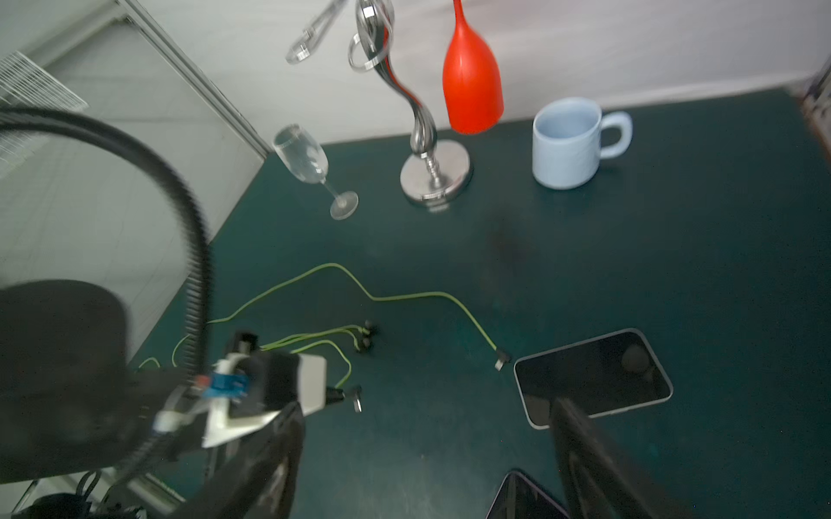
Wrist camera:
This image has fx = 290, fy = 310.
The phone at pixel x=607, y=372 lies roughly 12 in from the fingertips.
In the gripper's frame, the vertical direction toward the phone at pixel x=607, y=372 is down.
